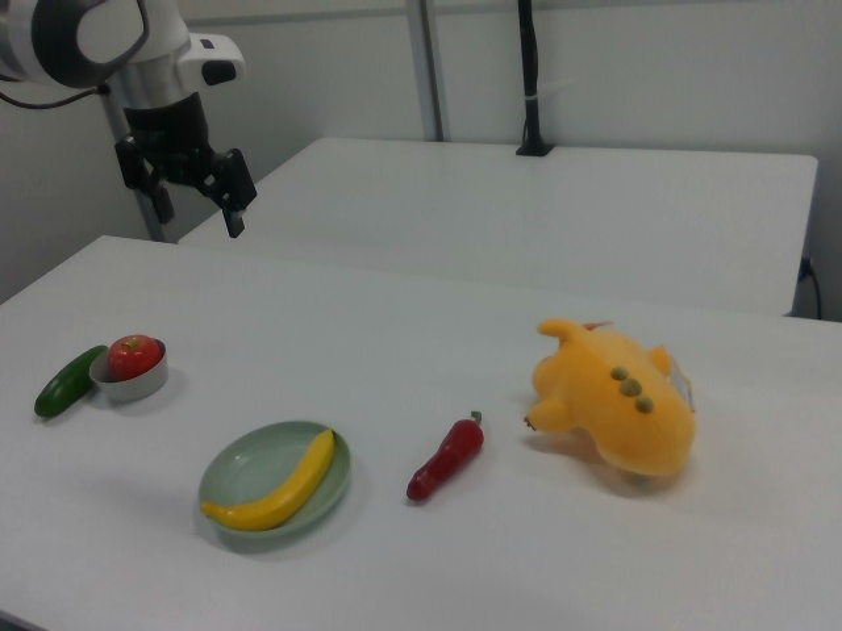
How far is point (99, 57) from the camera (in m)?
0.654
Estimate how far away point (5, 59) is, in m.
0.649
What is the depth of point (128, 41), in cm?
67.3
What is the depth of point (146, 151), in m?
0.806
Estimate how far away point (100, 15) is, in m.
0.643
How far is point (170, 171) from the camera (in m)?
0.850
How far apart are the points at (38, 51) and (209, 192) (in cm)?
24.2
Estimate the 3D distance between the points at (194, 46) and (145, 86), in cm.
6.4
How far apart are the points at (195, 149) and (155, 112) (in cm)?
5.4
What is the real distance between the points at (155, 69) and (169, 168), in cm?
13.4
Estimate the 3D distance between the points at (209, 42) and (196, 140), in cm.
9.6
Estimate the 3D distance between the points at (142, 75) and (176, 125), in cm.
6.2
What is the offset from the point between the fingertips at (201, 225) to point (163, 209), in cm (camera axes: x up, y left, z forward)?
1.8, 4.3, -0.1
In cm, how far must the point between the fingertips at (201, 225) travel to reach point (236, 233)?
5.0
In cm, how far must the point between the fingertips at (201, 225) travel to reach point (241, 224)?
5.6
